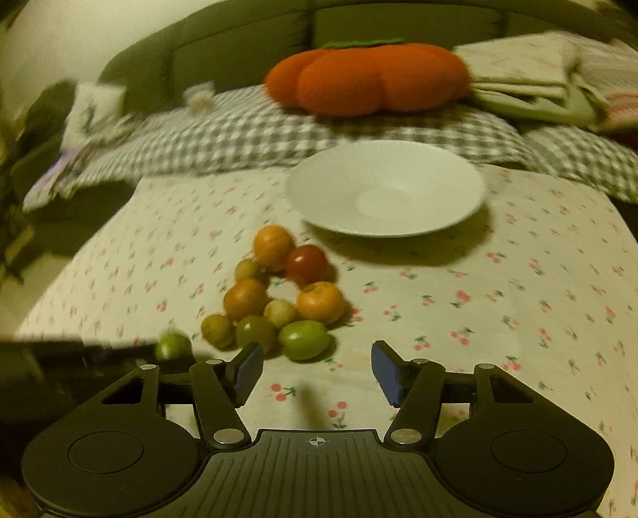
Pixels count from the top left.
From where this photo was taken, how far away is pixel (236, 29) (inches)? No need to be exact.
Answer:
The depth is 31 inches.
Please tell me the depth of pixel (417, 136) as seen from the camera. Give it in inches. No need to be exact.
Answer:
It's 15 inches away.
distance camera pixel (369, 94)
Give it in inches. No need to be exact.
Answer:
14 inches, roughly.
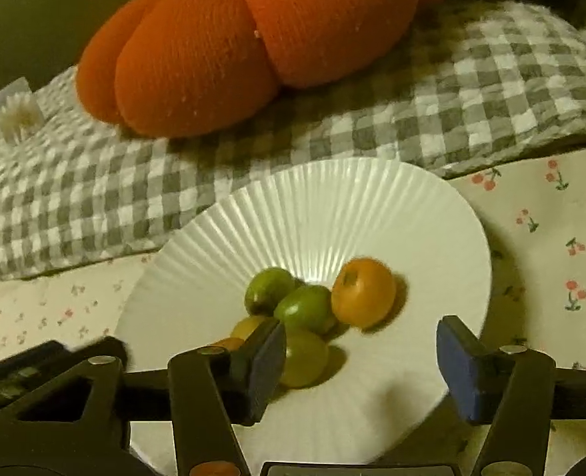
From where this photo was taken, how far away is pixel (499, 1) (inches)? No need to be exact.
Answer:
The depth is 16 inches.
Please tell me the depth of pixel (297, 151) as seen from the camera. Give it in inches. No need to be exact.
Answer:
It's 14 inches away.
distance camera pixel (277, 129)
Give it in inches. No need to be exact.
Answer:
14 inches, roughly.
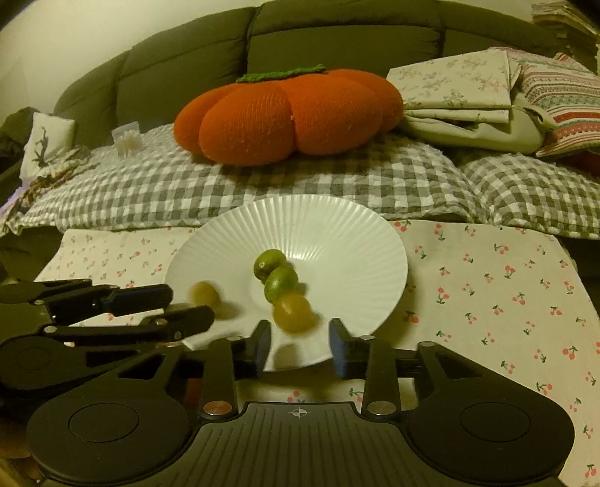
From where this photo was taken, how far away is pixel (119, 72) (inches)? No need to be exact.
Answer:
The depth is 30 inches.
Please tell me the depth of pixel (267, 307) as seen from the camera. Give it in inches. No need to be exact.
Answer:
It's 10 inches away.
distance camera pixel (371, 158)
Give it in inches. No need to be exact.
Answer:
14 inches, roughly.
